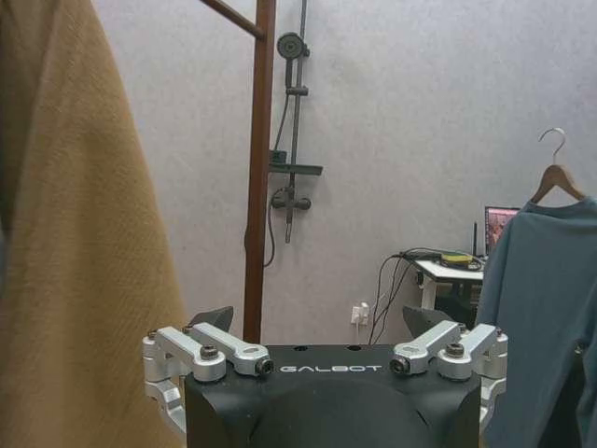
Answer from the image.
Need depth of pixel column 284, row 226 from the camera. ~1.87 m.
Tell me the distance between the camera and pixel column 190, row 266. ~1.90 m.
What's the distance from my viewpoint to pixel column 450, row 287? ~1.63 m.
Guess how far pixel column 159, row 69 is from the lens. ~1.79 m.
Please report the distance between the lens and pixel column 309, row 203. ~1.84 m.
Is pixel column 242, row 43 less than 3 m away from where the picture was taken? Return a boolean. True
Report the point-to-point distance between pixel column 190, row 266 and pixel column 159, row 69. ~0.99 m.
